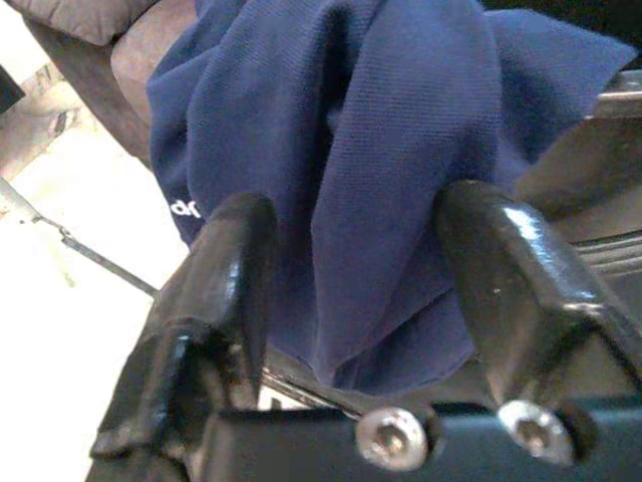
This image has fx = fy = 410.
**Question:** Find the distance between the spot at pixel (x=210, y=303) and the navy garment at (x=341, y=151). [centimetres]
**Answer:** Roughly 4.8 centimetres.

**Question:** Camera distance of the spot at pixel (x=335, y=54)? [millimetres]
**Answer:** Roughly 90 millimetres.

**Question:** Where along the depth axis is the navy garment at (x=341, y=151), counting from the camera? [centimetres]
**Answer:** Roughly 9.2 centimetres.

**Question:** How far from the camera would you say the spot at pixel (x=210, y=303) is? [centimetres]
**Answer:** Roughly 6.0 centimetres.

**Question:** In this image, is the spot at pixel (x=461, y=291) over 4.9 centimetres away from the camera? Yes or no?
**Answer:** Yes.

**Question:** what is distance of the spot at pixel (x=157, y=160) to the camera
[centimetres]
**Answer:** Roughly 14.9 centimetres.

